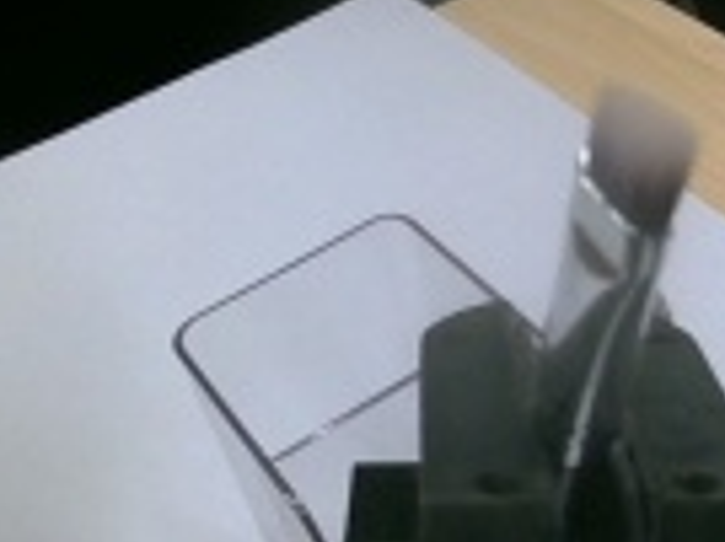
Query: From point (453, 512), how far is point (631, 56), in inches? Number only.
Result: 18.4
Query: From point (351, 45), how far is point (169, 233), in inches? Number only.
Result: 5.2
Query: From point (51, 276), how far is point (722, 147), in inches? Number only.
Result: 10.4
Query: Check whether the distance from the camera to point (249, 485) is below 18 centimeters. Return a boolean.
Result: False
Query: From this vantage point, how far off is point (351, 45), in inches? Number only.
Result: 20.6
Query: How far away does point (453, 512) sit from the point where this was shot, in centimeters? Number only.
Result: 7.7
